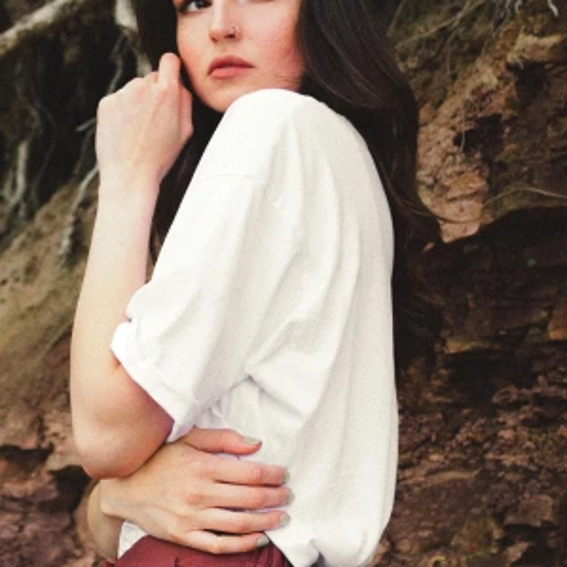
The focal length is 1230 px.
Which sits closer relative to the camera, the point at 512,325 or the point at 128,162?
the point at 128,162

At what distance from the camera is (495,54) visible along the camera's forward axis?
153 inches

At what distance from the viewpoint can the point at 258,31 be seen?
2298mm

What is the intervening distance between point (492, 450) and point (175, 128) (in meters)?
2.08

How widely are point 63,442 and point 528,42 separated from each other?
6.86ft

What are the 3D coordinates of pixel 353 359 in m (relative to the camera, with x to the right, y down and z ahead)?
(0.12, 0.13, 2.06)

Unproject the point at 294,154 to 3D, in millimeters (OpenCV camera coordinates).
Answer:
(18, -205, 1969)

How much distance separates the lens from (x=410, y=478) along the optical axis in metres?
3.97

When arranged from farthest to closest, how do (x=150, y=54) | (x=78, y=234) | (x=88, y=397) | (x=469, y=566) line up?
(x=78, y=234)
(x=469, y=566)
(x=150, y=54)
(x=88, y=397)

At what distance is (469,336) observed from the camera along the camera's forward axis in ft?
12.7

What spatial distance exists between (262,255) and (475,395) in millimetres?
2189

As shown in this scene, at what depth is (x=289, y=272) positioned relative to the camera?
1.96 metres

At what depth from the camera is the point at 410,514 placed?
3939mm

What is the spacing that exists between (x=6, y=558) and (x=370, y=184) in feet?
9.18

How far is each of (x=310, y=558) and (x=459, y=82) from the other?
234 centimetres

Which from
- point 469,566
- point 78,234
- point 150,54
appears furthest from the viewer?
point 78,234

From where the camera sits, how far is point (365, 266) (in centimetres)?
209

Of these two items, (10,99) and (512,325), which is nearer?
(512,325)

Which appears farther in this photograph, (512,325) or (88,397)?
(512,325)

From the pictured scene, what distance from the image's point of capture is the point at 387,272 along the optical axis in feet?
7.35

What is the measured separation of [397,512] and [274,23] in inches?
82.2

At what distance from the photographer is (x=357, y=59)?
2299 millimetres

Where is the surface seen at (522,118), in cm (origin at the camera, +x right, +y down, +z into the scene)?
(73, -50, 381)
